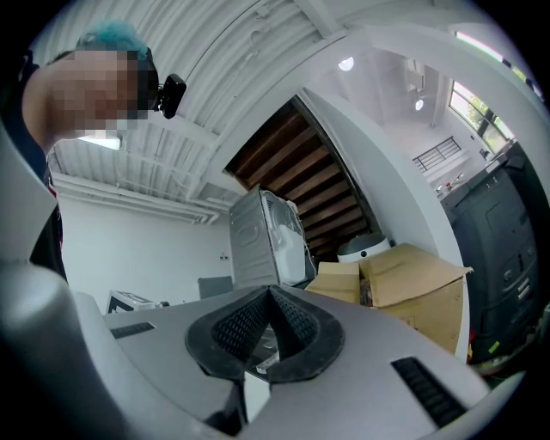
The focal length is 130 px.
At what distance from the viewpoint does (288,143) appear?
4.784 ft

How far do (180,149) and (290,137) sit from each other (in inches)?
55.36

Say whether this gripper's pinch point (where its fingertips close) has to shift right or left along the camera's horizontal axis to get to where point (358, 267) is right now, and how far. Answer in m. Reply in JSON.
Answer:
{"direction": "right", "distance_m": 0.525}

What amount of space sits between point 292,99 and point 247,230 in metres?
1.400

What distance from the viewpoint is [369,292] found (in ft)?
1.571

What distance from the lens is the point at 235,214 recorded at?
3.950 feet

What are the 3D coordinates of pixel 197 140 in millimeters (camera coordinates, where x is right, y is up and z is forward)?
(-862, 890, 1199)

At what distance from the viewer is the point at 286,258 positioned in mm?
838

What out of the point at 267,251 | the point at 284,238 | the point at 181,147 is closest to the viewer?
the point at 267,251

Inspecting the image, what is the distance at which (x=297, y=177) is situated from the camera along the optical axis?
1.661 meters

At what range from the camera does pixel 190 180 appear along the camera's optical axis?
1.798 m

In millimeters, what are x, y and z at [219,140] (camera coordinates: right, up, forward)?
(-587, 854, 1212)

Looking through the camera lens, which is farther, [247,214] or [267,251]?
[247,214]

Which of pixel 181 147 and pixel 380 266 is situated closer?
pixel 380 266

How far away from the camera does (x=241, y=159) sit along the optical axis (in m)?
1.658

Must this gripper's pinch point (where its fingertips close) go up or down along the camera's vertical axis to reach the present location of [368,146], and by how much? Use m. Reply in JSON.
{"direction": "up", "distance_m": 0.466}

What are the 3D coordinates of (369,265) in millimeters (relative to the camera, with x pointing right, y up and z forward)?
(478, -229, 550)

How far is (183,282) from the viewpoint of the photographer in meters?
1.711

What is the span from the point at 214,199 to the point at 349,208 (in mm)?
2090

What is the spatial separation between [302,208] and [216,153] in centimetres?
141.8

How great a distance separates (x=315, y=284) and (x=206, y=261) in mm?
2149

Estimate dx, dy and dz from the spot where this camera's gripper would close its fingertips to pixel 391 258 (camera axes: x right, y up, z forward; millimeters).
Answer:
(555, -127, 366)

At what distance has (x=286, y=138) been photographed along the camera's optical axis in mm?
1401

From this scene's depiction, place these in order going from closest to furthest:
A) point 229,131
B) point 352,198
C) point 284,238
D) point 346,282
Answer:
1. point 346,282
2. point 284,238
3. point 229,131
4. point 352,198

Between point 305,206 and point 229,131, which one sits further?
point 305,206

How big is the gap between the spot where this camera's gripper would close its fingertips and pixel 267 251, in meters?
0.781

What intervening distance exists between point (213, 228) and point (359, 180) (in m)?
2.766
